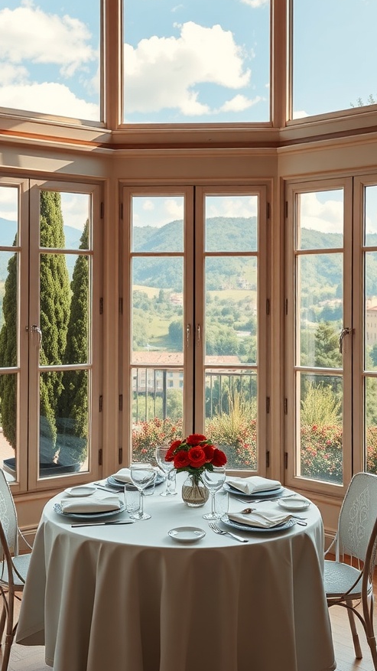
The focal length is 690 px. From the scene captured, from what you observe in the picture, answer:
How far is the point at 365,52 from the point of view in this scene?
431 cm

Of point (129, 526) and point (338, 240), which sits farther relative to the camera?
point (338, 240)

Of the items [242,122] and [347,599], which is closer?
[347,599]

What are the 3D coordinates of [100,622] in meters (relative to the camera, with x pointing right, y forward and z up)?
(-0.30, 2.32, -0.96)

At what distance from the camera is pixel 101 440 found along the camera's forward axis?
4.71 m

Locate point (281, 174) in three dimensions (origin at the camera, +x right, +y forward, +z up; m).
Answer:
(0.61, 4.55, 1.05)

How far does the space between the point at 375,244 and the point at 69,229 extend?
6.45 feet

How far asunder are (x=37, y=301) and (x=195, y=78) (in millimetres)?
1848

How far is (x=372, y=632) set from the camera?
2.74 metres

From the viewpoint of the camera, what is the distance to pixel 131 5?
468 cm

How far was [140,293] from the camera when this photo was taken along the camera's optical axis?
471 centimetres

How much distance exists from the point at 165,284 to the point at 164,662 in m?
2.81

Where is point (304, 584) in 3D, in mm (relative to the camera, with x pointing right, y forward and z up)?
(422, 2512, -905)

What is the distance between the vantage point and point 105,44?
15.3ft

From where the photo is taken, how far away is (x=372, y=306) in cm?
429

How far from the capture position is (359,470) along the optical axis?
4.31m

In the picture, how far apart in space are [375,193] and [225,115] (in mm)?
1169

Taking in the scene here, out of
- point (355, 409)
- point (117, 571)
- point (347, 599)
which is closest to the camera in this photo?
point (117, 571)

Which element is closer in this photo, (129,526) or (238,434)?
(129,526)

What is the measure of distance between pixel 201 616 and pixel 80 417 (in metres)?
2.50

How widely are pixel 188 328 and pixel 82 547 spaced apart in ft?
7.87

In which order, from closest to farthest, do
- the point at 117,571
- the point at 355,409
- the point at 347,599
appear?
the point at 117,571 < the point at 347,599 < the point at 355,409

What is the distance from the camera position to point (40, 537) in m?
2.72
